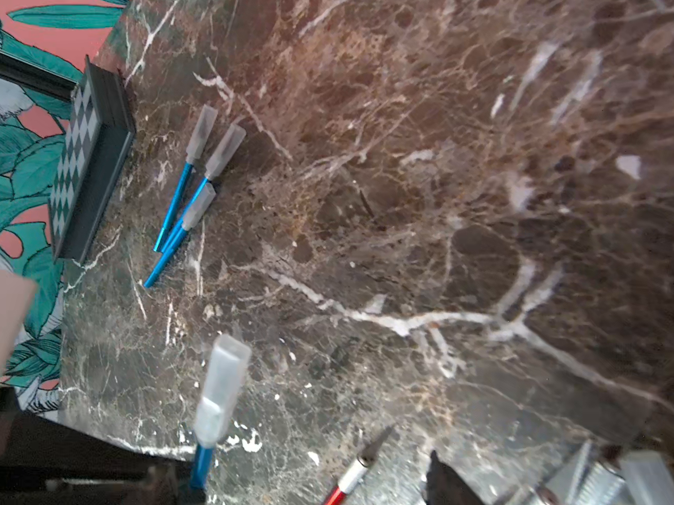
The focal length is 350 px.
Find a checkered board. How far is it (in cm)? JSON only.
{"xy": [102, 128], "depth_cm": 39.7}
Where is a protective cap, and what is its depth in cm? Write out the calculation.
Location: (228, 145)
Edge pixels: (207, 178), (240, 127)
Size in the image = sqrt((240 - 207)^2 + (178 - 127)^2) = 61 px
True size: about 4.6 cm
Distance from the camera = focal length * true size / size in the image = 350 * 4.6 / 61 = 26.4 cm
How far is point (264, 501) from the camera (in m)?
0.225
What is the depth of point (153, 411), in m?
0.346
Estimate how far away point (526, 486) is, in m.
0.127
